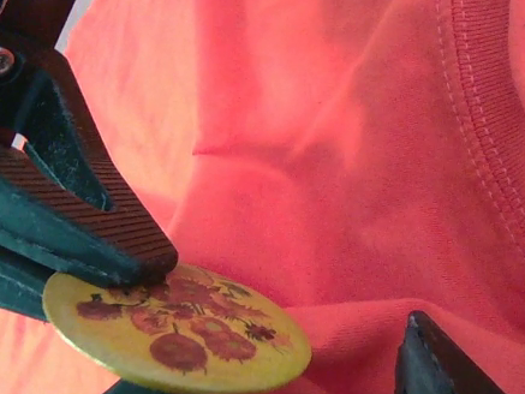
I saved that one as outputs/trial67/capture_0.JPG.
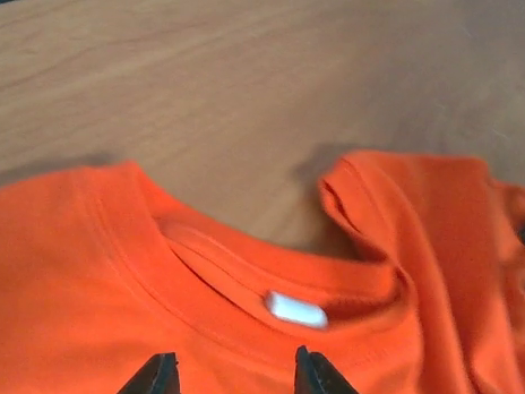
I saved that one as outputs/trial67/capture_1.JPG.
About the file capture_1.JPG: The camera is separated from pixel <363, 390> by 18.9 cm.
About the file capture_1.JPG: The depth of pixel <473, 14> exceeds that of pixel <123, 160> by 20.8 cm.
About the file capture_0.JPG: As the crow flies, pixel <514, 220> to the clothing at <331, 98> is 7.0 cm.
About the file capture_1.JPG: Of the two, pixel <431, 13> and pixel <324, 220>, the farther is pixel <431, 13>.
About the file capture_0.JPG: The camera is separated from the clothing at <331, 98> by 15.1 cm.
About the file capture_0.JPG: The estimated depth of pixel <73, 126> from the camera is 11.1 cm.
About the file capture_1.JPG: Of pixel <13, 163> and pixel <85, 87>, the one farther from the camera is pixel <85, 87>.
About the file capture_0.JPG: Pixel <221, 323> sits 8.5 cm from the camera.
